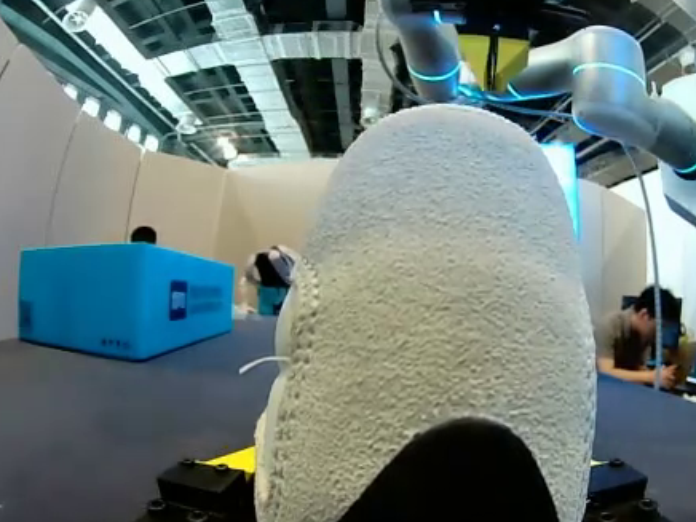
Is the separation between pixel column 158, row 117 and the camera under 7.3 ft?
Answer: no
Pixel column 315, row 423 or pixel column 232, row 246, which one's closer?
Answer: pixel column 315, row 423
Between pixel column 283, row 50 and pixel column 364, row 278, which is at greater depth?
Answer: pixel column 283, row 50
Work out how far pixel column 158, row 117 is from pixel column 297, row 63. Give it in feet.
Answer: approximately 9.4 ft
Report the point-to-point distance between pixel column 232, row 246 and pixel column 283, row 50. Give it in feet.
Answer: approximately 10.8 ft
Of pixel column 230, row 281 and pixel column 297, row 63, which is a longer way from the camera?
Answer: pixel column 297, row 63
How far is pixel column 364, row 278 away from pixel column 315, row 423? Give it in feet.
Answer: approximately 0.1 ft
